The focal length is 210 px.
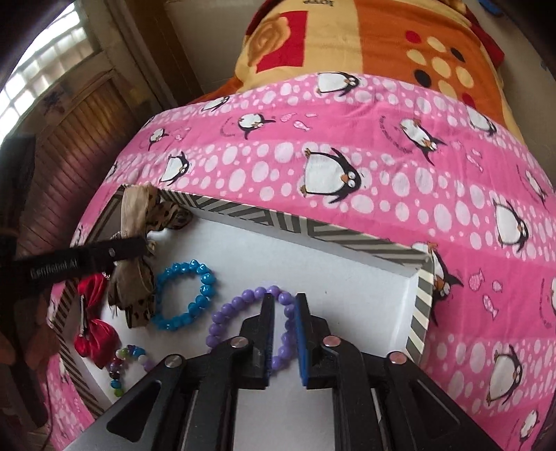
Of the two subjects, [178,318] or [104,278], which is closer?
[178,318]

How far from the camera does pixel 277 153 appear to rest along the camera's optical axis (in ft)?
0.63

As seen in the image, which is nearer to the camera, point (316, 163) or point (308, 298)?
point (308, 298)

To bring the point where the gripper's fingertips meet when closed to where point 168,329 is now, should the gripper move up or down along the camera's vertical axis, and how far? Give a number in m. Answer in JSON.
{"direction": "down", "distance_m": 0.031}

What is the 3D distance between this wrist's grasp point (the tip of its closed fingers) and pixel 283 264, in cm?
3.6

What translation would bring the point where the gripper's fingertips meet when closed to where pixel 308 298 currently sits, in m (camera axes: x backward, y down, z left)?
(-0.012, -0.001, -0.018)

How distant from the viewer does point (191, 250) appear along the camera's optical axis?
18.0 cm

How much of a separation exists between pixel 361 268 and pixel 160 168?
0.28 meters

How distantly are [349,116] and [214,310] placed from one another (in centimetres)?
22.4

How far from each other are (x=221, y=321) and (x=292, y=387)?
6.7 cm

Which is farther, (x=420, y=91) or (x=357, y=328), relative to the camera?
(x=420, y=91)

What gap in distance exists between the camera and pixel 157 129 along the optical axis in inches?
11.77

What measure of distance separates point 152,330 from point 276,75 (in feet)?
1.14

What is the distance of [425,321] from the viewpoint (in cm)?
8.8

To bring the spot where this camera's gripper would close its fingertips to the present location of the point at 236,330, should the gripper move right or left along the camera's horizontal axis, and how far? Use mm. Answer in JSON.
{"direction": "left", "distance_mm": 31}

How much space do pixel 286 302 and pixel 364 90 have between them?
236 millimetres

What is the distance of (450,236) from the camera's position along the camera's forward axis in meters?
0.13

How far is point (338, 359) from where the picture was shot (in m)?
0.07

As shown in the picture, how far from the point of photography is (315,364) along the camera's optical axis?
72 mm

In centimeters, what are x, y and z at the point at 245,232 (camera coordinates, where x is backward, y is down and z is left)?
(-17.5, -1.1, 2.9)

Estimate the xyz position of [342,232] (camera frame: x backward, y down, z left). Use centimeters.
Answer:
(-12.4, -0.8, -3.7)

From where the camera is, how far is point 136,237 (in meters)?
0.15

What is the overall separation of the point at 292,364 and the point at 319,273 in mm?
65

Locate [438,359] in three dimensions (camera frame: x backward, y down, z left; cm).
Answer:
(-10.2, 7.9, -11.0)

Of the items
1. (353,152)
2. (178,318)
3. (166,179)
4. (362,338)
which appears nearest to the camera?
(362,338)

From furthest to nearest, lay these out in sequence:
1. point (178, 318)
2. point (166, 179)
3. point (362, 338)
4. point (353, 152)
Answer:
point (166, 179), point (353, 152), point (178, 318), point (362, 338)

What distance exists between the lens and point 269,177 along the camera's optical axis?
0.19 m
